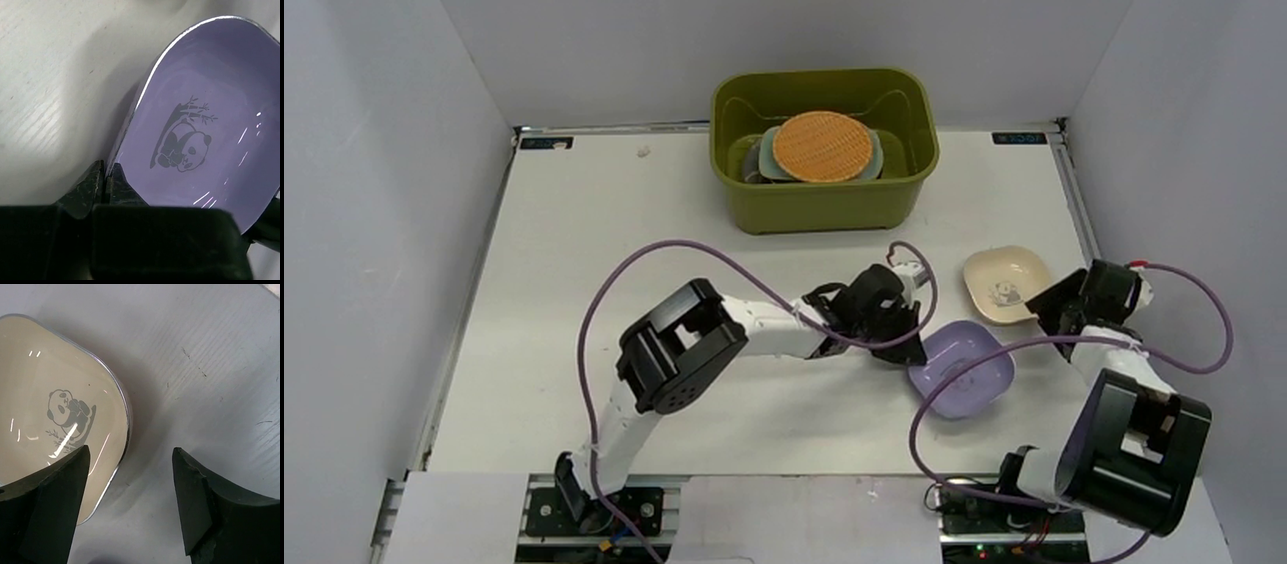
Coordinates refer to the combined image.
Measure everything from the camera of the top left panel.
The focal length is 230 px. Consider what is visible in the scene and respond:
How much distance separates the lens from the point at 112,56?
14.4cm

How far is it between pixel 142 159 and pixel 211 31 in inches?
3.52

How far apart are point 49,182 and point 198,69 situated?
122 millimetres

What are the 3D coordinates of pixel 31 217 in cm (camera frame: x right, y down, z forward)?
(-1.6, 1.1, 3.2)

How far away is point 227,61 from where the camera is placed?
16.3 cm

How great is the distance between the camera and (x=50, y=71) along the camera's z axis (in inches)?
4.66

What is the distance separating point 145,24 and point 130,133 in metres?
0.076

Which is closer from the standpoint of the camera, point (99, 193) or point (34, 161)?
point (99, 193)

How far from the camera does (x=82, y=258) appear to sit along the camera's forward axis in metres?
0.061

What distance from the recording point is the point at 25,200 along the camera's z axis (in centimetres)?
11.7

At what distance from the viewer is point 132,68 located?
15.6 cm

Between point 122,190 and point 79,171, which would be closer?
point 122,190

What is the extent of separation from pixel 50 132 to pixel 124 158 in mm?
52

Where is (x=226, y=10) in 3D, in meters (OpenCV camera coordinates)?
(0.080, -0.122, 0.224)

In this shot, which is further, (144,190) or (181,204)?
(181,204)

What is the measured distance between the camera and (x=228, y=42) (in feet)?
0.484

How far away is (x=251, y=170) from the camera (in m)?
0.206
